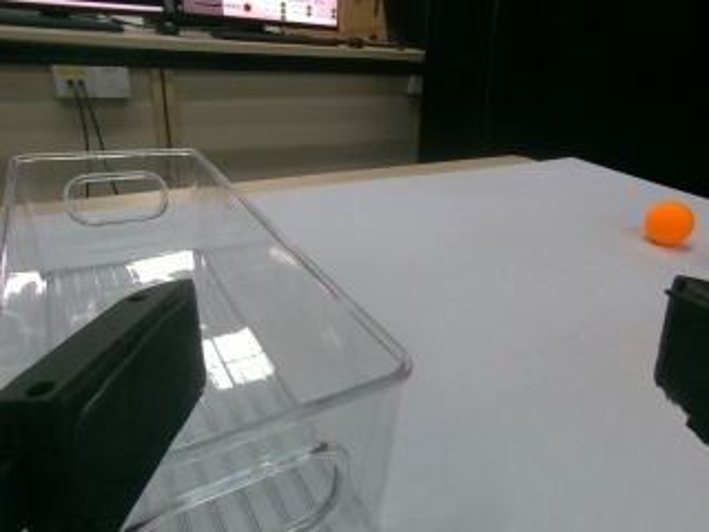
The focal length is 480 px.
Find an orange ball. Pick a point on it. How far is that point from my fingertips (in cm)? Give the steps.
Where the fingertips would meet: pixel (422, 298), depth ≈ 11.4 cm
Orange ball: pixel (670, 218), depth ≈ 42.0 cm
Ahead = object depth - fingertip depth = 42.0 - 11.4 = 30.6 cm
Right of the fingertips ≈ 24.4 cm
Down from the fingertips ≈ -5.0 cm
Straight-line distance = sqrt(ahead^2 + right^2 + down^2) = sqrt(30.6^2 + 24.4^2 + (-5.0)^2) = 39.5 cm
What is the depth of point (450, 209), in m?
0.47
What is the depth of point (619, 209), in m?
0.52
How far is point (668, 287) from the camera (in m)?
0.36
